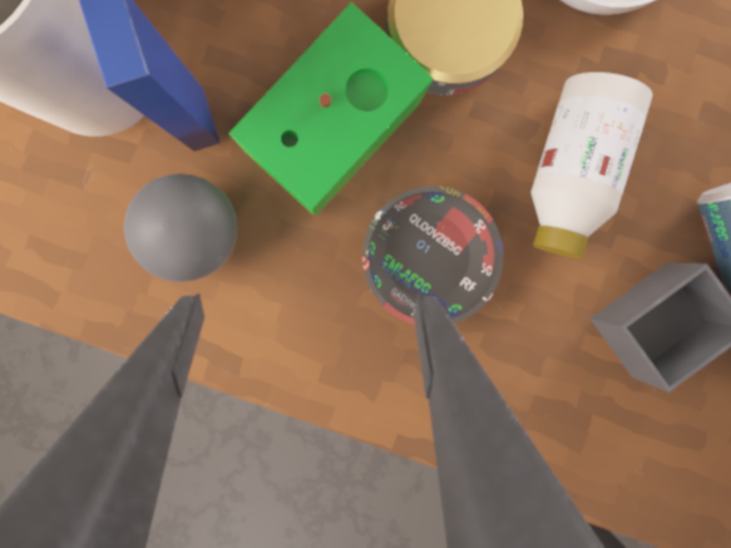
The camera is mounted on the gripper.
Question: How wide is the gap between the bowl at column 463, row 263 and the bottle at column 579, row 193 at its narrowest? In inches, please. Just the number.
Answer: 0.8

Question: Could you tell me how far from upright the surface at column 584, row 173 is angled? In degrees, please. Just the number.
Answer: 72

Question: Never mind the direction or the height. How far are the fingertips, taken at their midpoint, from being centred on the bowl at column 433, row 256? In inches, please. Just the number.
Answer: 2.9

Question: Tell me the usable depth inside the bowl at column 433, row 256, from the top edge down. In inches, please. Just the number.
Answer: 0.8

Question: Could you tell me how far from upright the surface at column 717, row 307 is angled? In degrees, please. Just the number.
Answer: 0

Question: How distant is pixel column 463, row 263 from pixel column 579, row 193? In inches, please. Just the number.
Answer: 3.4

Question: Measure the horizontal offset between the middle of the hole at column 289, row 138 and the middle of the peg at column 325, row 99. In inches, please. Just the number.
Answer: 1.2

